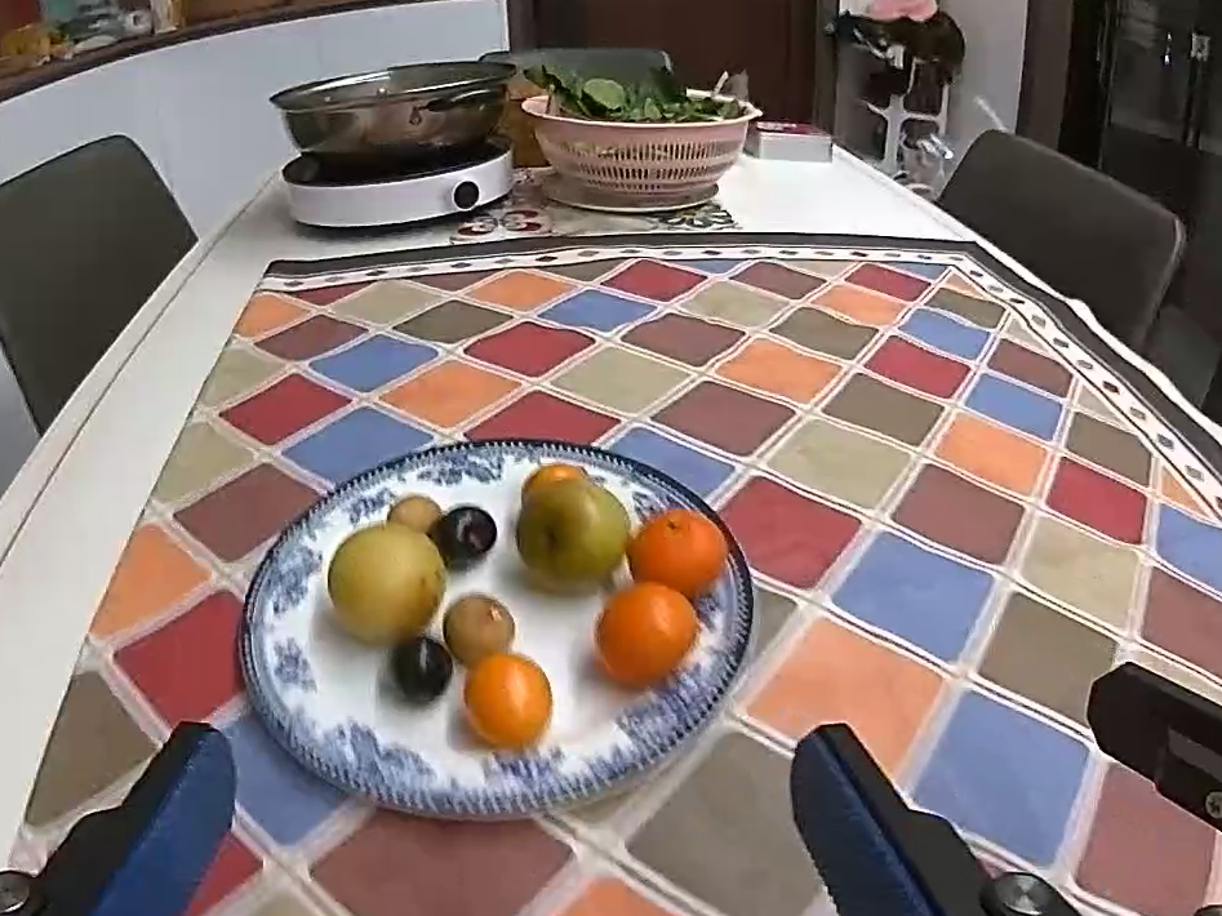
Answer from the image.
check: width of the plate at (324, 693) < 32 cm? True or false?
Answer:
true
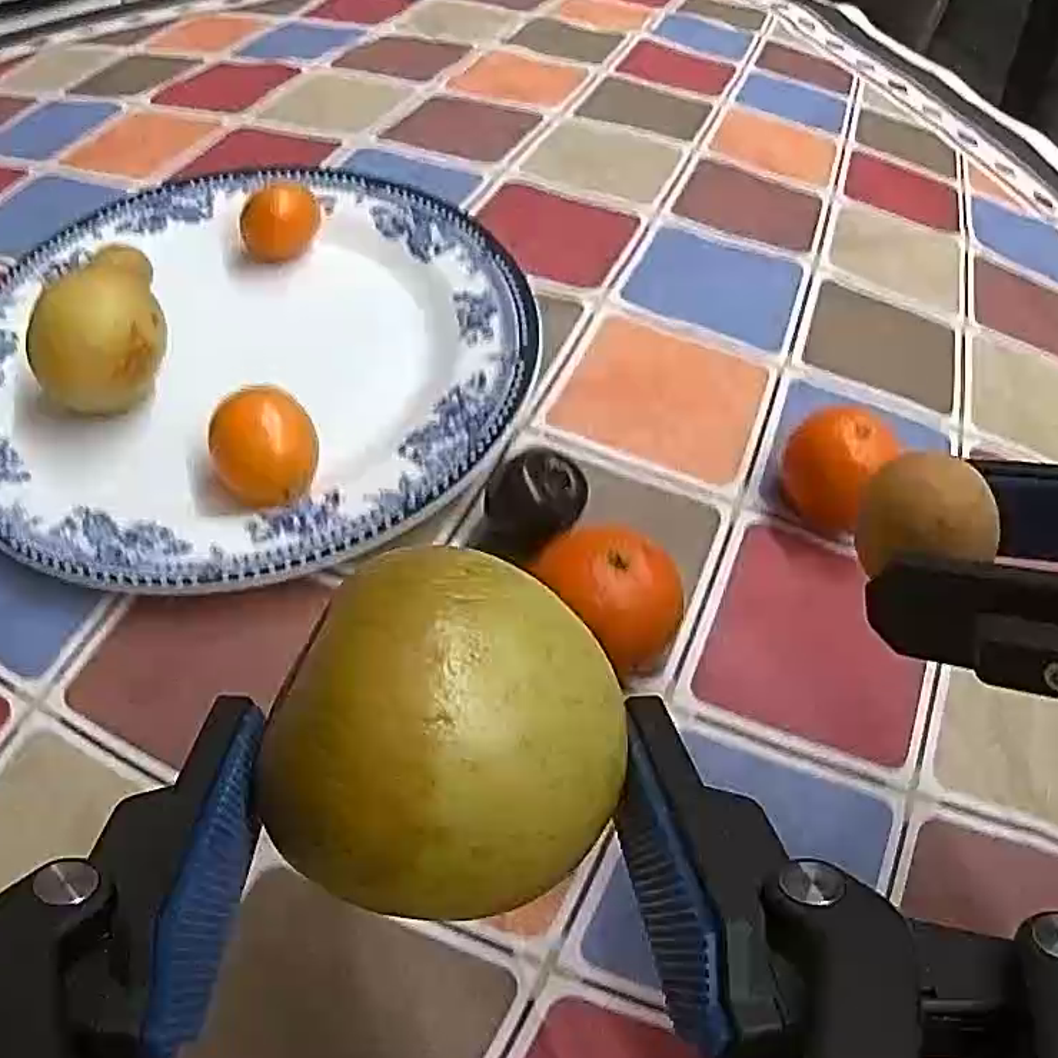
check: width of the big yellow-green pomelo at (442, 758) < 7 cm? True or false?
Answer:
true
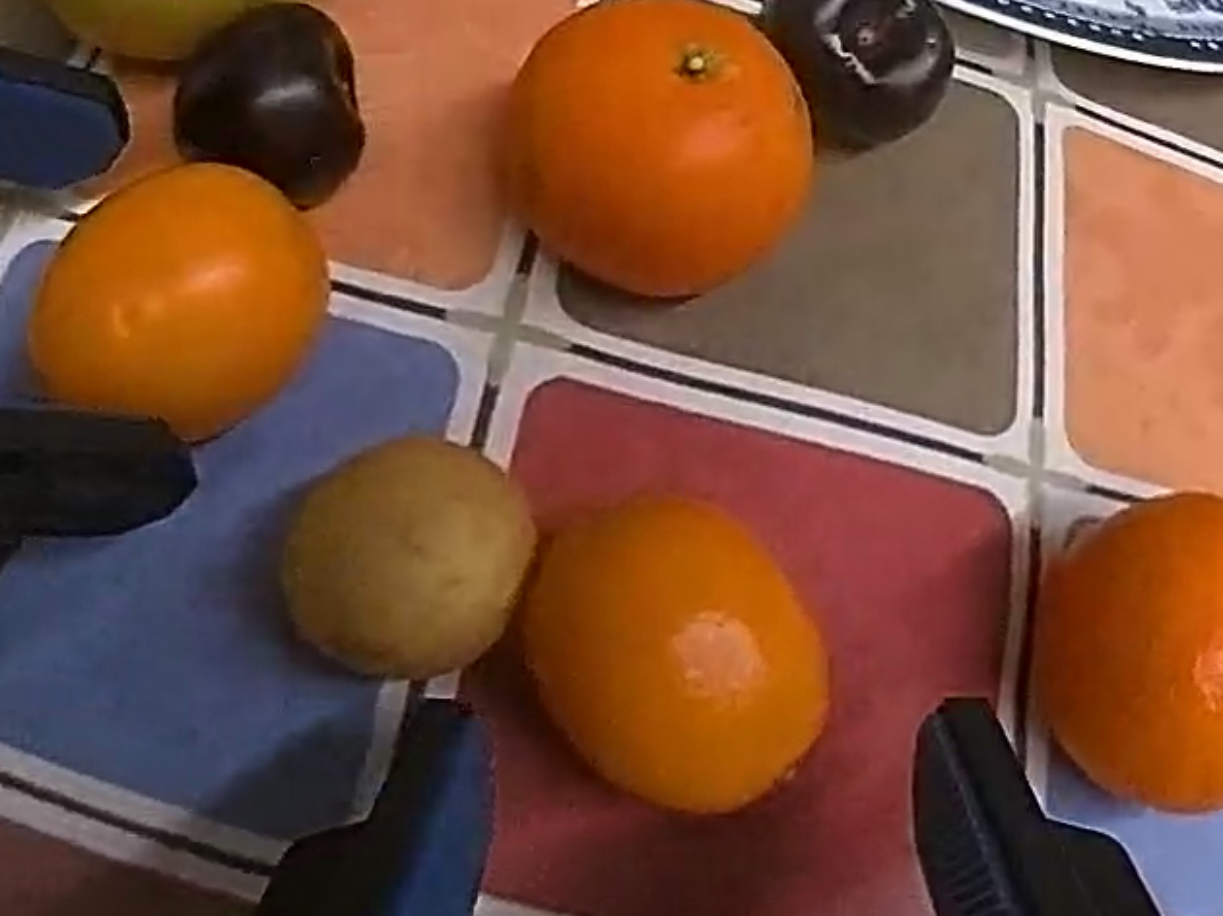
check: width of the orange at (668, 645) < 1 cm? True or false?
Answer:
false
